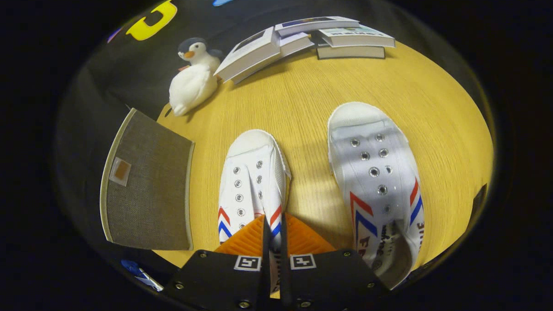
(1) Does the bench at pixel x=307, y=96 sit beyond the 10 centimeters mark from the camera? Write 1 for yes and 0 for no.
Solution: 1
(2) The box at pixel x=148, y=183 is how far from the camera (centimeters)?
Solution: Around 17.6 centimeters.
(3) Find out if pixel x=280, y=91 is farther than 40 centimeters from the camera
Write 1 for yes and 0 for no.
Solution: 0
